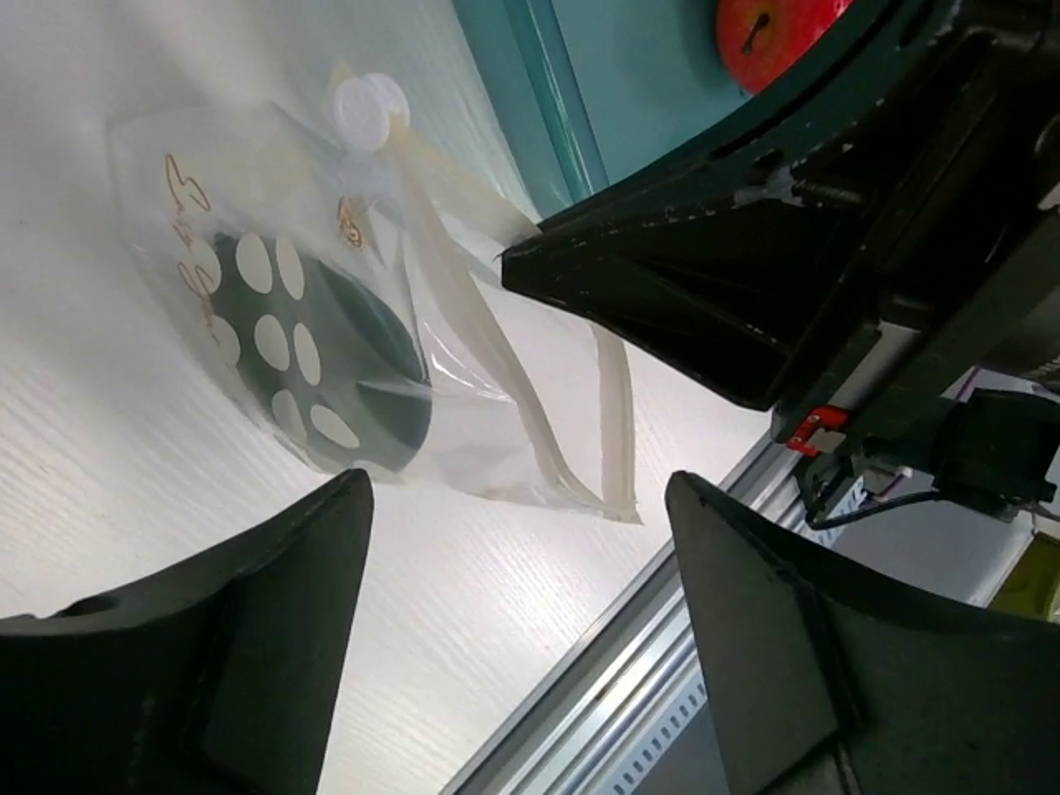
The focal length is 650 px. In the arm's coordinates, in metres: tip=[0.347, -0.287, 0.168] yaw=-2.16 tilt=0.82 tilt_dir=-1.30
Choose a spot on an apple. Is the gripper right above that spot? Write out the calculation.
Apple: pixel (764, 33)
Where the gripper would land: (316, 365)
Offset right in the image ~ 0.206 m
Offset up in the image ~ 0.146 m
Image right, in the arm's axes = (cos(yaw), sin(yaw)) = (cos(-2.16), sin(-2.16)) = (-0.556, -0.831)
Image up, in the arm's axes = (-sin(yaw), cos(yaw)) = (0.831, -0.556)
Move = offset right * image right + offset up * image up = 0.206 * (-0.556, -0.831) + 0.146 * (0.831, -0.556) = (0.007, -0.252) m
New position = tip + move = (0.347, -0.287) + (0.007, -0.252) = (0.354, -0.539) m
Length of the move = sqrt(0.007**2 + (-0.252)**2) = 0.252 m
Lined up (within 0.02 m)? 0.252 >= 0.02, so no
